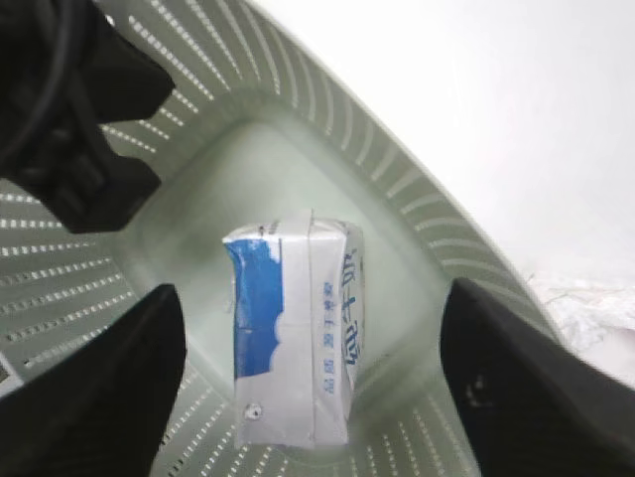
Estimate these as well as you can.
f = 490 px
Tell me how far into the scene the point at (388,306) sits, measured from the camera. 10.6 in
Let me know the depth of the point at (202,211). 9.9 in
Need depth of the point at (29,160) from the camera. 4.5 in
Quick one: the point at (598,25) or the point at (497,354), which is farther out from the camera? The point at (598,25)
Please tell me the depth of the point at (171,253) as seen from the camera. 10.1 in
